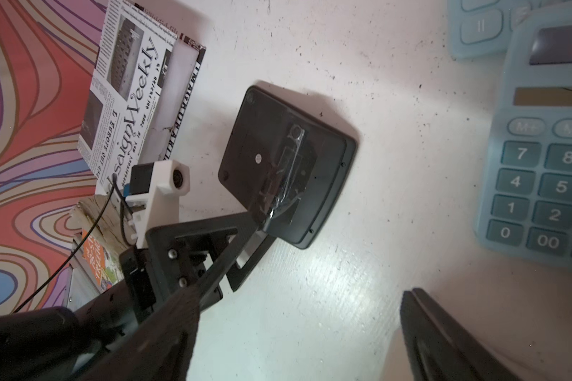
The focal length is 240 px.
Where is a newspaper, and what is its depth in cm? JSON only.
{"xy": [136, 45], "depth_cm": 31.9}
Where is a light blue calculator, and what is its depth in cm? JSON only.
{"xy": [570, 201], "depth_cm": 14.7}
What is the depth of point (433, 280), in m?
0.199
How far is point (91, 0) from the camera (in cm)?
40.6
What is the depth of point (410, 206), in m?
0.206
